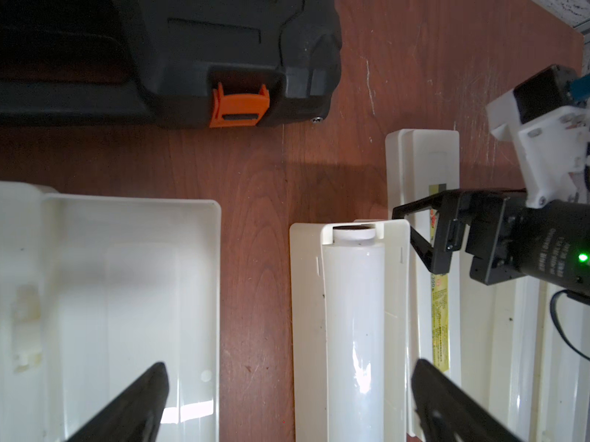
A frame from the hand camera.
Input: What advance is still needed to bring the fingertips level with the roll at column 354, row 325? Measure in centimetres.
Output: 7.7
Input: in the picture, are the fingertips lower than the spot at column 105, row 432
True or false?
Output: False.
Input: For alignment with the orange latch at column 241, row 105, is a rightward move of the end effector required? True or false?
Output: False.
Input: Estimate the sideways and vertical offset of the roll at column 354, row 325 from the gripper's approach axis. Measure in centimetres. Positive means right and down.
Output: [+4.7, +6.4]
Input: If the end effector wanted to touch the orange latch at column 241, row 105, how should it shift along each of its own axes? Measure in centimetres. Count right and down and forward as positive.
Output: [-3.2, -8.0, +10.7]
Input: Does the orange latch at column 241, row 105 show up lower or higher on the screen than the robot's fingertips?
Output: Higher.
